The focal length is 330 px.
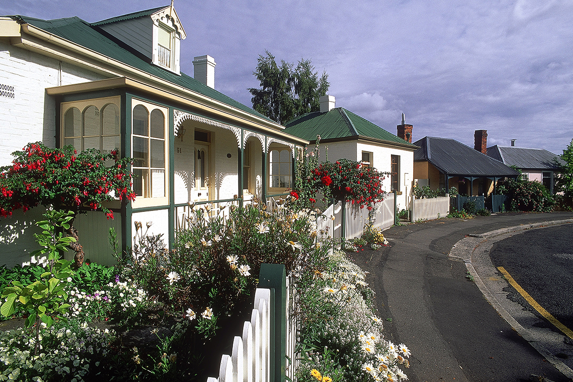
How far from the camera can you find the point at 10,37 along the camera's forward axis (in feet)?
16.6

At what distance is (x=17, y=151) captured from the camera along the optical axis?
4.99m

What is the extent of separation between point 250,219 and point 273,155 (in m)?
14.6

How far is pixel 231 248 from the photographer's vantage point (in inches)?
111

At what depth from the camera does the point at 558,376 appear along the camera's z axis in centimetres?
379

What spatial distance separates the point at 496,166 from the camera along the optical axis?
2577 centimetres

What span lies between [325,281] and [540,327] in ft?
13.2

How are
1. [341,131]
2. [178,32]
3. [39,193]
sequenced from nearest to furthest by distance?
[39,193]
[178,32]
[341,131]

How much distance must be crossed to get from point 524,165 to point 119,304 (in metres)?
36.3

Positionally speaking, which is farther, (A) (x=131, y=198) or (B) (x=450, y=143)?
(B) (x=450, y=143)

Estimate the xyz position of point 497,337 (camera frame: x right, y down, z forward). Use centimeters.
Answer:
(306, 213, 476)

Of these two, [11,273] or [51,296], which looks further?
[11,273]

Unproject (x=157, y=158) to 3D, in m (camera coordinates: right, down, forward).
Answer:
(-3.60, -0.89, 9.12)

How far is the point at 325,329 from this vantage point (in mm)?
3400

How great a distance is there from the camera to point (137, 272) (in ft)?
10.8

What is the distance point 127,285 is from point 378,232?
8.30 metres

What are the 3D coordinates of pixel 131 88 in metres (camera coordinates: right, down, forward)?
(-2.62, -1.74, 5.52)

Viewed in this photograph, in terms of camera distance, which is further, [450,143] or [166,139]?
[450,143]

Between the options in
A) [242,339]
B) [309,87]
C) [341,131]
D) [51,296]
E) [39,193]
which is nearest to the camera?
[242,339]

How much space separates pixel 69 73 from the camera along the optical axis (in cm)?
610

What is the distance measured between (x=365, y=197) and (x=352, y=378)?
7723 mm

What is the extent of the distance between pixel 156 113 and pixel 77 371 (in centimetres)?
693

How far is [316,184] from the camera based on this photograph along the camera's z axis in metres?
10.5
